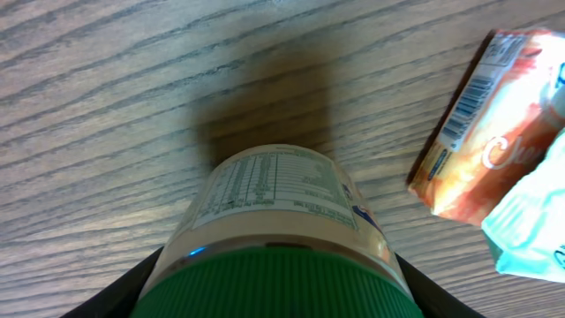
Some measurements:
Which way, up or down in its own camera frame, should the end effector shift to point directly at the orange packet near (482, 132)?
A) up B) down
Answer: A
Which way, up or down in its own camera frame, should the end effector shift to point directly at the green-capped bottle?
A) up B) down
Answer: A
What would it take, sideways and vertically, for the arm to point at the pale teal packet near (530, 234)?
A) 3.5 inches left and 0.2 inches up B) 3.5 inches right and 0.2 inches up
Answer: B
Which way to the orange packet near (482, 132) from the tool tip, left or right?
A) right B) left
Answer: A
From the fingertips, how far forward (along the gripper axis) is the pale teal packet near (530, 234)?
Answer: 0.4 inches
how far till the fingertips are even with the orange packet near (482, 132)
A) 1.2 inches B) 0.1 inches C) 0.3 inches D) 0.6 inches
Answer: A
